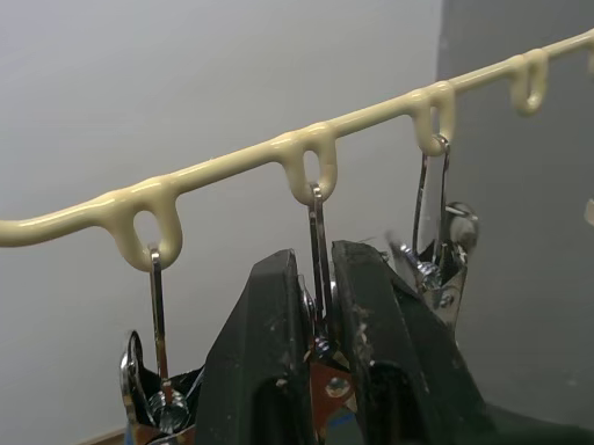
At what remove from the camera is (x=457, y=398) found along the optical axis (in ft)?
0.21

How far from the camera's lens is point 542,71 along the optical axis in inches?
6.26

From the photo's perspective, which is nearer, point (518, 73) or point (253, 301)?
point (253, 301)

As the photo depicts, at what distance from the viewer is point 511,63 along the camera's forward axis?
15.5 centimetres

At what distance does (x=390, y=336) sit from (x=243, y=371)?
2.3 cm

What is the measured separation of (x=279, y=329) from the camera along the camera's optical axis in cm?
7.4

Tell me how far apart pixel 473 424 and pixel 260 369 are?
30mm

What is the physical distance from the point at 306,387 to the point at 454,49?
907mm

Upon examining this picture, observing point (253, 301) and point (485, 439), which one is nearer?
point (485, 439)

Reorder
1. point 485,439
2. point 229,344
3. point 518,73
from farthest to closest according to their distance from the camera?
point 518,73, point 229,344, point 485,439

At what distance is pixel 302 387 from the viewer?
6.7cm

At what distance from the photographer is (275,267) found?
0.10m

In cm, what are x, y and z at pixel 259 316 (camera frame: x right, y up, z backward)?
(-0.6, -1.6, -7.8)

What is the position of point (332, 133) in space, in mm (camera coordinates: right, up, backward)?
(9, 22, -117)

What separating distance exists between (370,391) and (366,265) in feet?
0.10

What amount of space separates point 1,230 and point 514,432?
0.10 meters

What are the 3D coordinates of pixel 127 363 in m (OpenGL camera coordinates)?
(-0.041, -0.034, -0.109)

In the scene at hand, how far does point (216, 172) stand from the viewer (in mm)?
104

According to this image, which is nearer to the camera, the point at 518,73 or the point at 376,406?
the point at 376,406

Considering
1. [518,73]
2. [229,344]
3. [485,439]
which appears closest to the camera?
[485,439]

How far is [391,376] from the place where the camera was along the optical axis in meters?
0.06

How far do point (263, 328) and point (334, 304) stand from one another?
0.02 meters

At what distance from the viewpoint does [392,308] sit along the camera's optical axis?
75 millimetres
